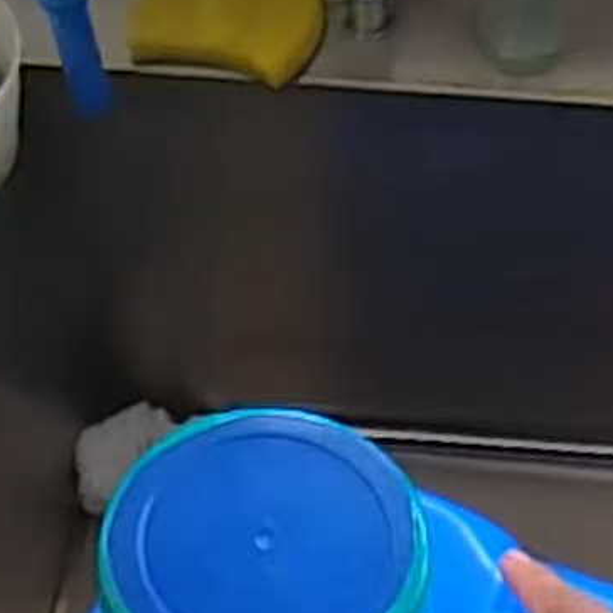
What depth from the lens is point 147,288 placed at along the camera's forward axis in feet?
3.210

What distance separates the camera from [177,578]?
47.0 centimetres

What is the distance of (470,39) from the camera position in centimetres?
73.0

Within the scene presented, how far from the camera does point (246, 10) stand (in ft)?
2.323

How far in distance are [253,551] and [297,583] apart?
0.066 feet

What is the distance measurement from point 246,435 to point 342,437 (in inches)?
1.46

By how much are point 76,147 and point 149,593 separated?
52.2 centimetres

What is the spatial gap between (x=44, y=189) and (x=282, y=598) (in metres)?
0.518

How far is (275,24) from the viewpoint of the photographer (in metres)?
0.710

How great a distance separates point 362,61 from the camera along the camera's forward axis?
0.748 meters

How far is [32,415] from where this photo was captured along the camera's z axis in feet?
2.996

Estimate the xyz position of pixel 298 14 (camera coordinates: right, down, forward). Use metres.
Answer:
(-0.004, -0.161, 0.716)

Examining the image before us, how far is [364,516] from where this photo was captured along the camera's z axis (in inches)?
19.11

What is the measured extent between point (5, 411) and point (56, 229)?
0.432 ft

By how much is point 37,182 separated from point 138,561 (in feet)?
1.603

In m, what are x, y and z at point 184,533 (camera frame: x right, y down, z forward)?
(-0.045, 0.082, 0.481)

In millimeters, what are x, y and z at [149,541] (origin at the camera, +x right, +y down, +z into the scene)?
(-57, 85, 478)

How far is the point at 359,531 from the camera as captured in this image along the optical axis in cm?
48.2
